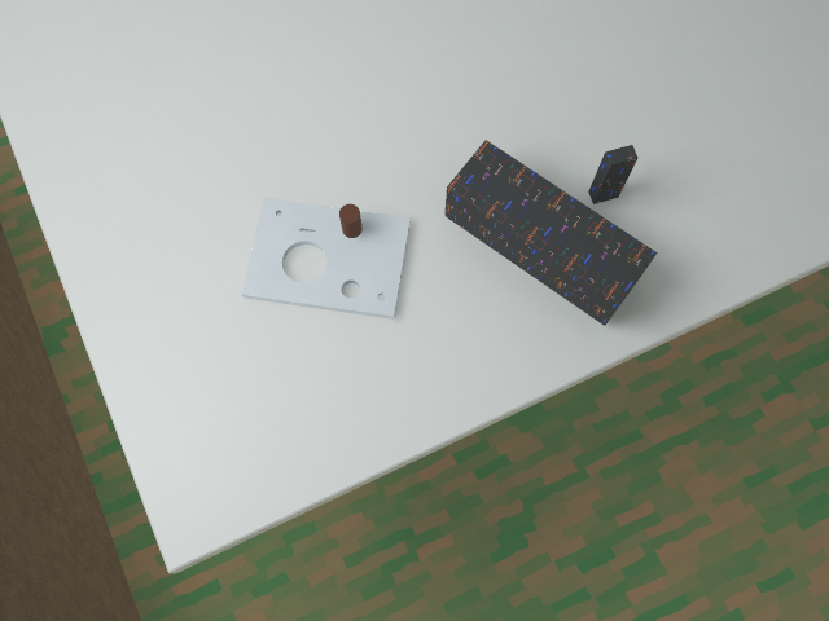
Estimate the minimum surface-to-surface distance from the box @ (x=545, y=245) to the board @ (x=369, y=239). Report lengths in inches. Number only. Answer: 1.6
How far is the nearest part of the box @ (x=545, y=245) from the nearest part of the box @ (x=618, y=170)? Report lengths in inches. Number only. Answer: 1.8
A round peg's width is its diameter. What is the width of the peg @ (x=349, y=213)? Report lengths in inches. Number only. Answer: 0.9
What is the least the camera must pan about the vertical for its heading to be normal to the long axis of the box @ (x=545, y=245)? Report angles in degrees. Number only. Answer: 37
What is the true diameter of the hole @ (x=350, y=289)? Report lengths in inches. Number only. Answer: 0.9
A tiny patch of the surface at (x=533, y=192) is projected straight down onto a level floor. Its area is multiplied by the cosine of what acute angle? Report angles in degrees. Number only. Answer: 0
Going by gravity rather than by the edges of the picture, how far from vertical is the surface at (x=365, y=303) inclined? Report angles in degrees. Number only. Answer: 90
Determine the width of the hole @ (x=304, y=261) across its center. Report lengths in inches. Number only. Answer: 2.0
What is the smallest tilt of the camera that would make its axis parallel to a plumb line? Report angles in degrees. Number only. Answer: 18
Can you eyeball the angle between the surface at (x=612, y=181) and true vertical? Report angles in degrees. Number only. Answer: 0
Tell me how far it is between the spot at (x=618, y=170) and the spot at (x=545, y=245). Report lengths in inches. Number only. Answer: 4.8
